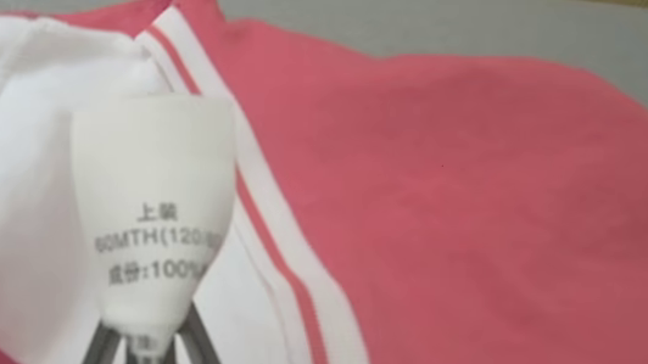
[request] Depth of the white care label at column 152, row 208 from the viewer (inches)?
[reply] approx. 3.2 in
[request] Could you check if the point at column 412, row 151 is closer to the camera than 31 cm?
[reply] yes
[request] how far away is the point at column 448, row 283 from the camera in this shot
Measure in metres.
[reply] approx. 0.165 m
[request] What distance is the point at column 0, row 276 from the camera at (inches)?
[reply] approx. 4.3 in
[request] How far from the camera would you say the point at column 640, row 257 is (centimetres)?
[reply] approx. 19.7 cm
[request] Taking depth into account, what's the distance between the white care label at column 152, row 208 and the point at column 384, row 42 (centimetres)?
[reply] approx. 22.0 cm
